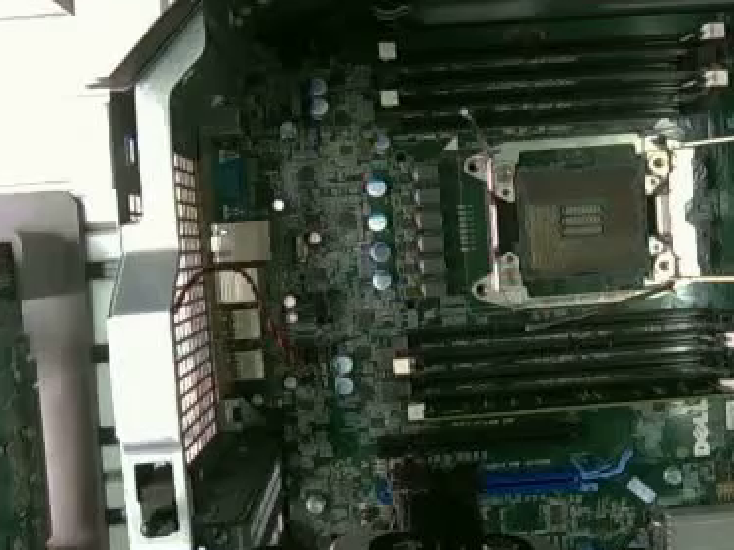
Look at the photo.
The spot at pixel x=371, y=499 lies at roughly 0.359m from the camera.
The real-world distance between the spot at pixel x=553, y=174 and the spot at pixel x=620, y=336 is approximately 0.080m.
The spot at pixel x=255, y=170 lies at roughly 0.352m from the camera.
The spot at pixel x=334, y=133 sits 0.351m from the camera.
The spot at pixel x=553, y=174 is at a depth of 0.348m.
As the crow flies, the spot at pixel x=371, y=499 to the spot at pixel x=334, y=133 is 0.169m.
